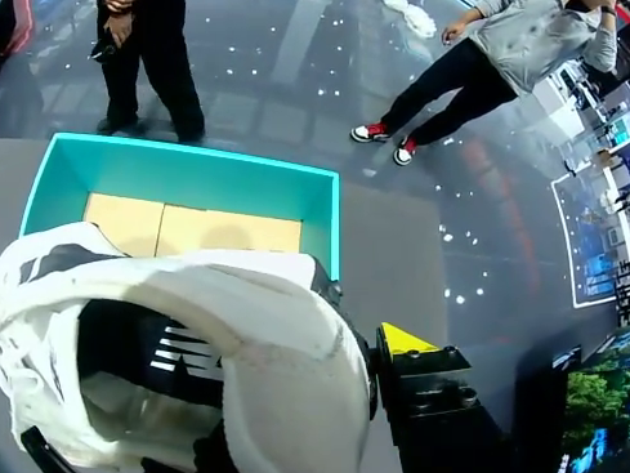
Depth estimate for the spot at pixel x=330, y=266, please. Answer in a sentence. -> The scene depth at the spot at pixel x=330, y=266 is 10.6 inches.
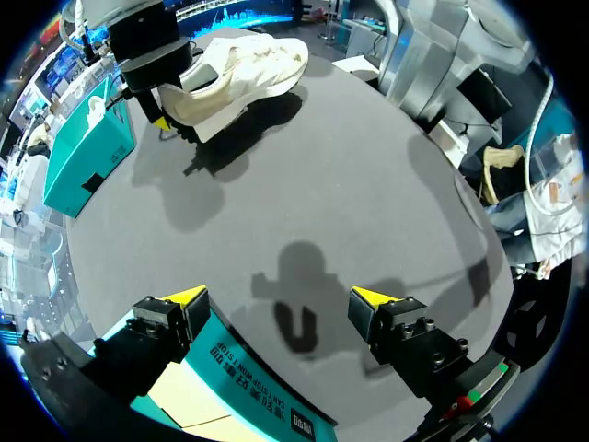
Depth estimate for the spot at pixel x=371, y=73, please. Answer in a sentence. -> The scene depth at the spot at pixel x=371, y=73 is 29.2 inches.
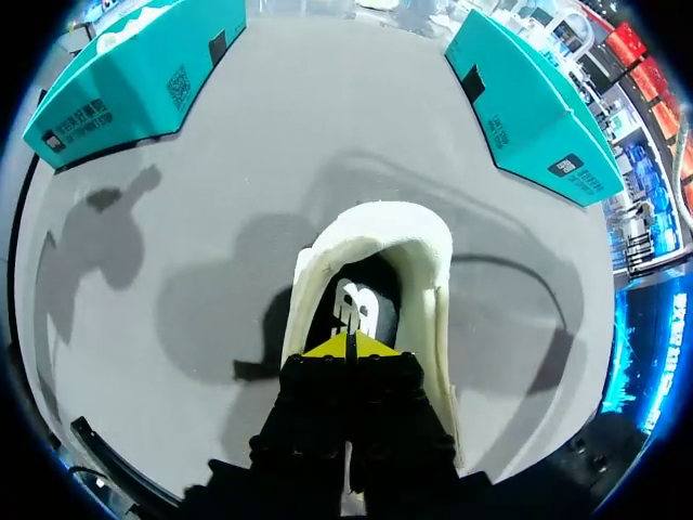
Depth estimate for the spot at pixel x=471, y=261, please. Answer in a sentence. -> The scene depth at the spot at pixel x=471, y=261 is 8.4 inches.
